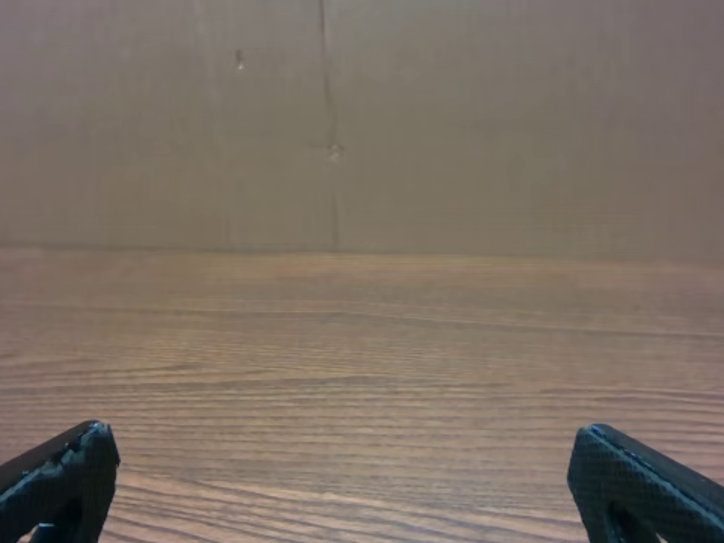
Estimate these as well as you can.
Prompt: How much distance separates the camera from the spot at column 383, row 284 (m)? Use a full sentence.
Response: The spot at column 383, row 284 appears at a camera distance of 0.563 m.

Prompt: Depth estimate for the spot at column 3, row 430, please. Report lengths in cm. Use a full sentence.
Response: The distance between the lens and the spot at column 3, row 430 is 36.1 cm.

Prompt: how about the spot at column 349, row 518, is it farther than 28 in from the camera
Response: no

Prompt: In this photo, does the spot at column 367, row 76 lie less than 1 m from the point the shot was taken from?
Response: yes

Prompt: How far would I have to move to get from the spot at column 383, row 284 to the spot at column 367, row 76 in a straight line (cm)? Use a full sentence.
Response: distance from the spot at column 383, row 284 to the spot at column 367, row 76 is roughly 23.5 cm

